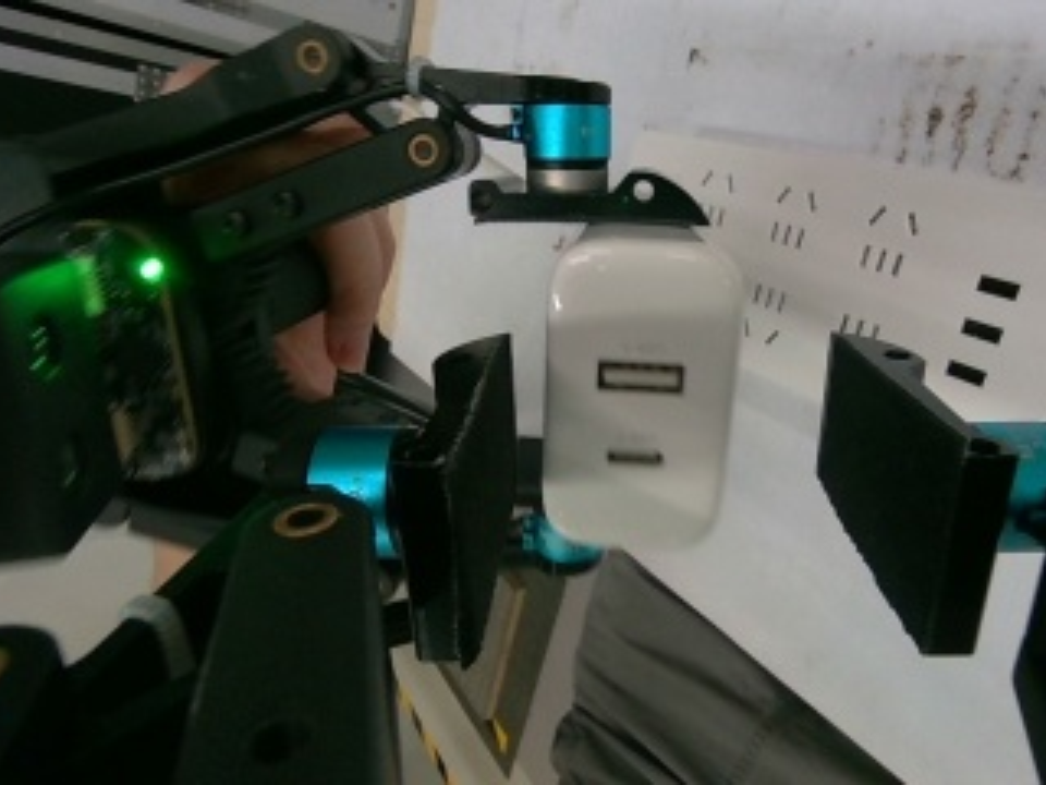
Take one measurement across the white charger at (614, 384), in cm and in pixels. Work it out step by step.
Physical span ~ 3.4 cm
Opposite edges: (546, 379), (734, 394)
Apparent span = sqrt((734 - 546)**2 + (394 - 379)**2) = 189 px
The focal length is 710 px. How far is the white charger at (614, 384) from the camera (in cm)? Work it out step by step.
Distance = focal length * physical span / apparent span = 710 * 3.4 / 189 = 12.8 cm
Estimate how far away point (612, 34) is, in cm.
39.3
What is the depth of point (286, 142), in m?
0.14
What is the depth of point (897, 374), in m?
0.09
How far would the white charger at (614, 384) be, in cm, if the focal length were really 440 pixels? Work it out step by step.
Distance = focal length * physical span / apparent span = 440 * 3.4 / 189 = 7.9 cm
